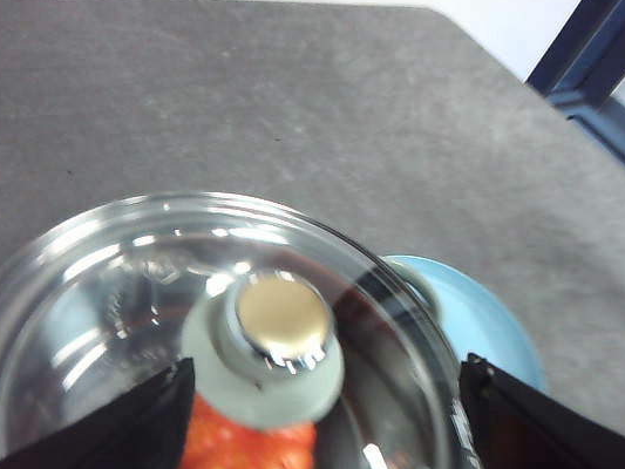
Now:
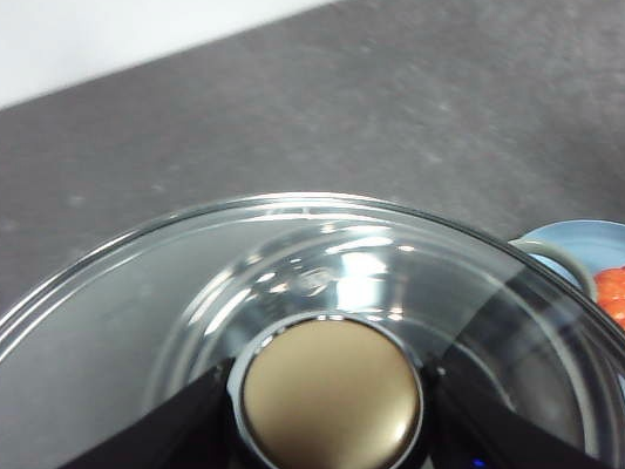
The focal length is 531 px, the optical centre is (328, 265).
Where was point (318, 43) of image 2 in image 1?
[176, 33]
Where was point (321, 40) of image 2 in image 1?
[181, 31]
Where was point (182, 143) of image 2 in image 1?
out of view
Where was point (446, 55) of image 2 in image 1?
[304, 83]
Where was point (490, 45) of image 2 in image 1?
[343, 86]
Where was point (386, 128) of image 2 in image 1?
[242, 135]
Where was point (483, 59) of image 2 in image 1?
[337, 96]
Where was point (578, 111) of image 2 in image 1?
[412, 163]
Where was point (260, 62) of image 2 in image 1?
[109, 32]
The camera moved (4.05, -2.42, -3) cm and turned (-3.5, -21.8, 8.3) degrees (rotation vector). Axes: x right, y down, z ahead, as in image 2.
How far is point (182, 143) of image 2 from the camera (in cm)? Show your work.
In image 1: out of view, so can't triangulate
Estimated depth ≈ 60.1 cm
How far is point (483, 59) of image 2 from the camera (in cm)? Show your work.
In image 1: (337, 96)
Lens distortion: small
Corrected for the turn = (337, 96) rotated by (3.5, 21.8, -8.3) degrees = (522, 30)
Parallax in x = 522 - 483 = 39 px
Pixels from centre = 522 - 328 = 194 px
Depth = (focal length · move right - pixels from centre · move ahead) / parallax = (531 · 4.05 - 194 · (-3)) / 39 = (2150.55 - (-582)) / 39 = 2732.55 / 39 = 70.1 cm
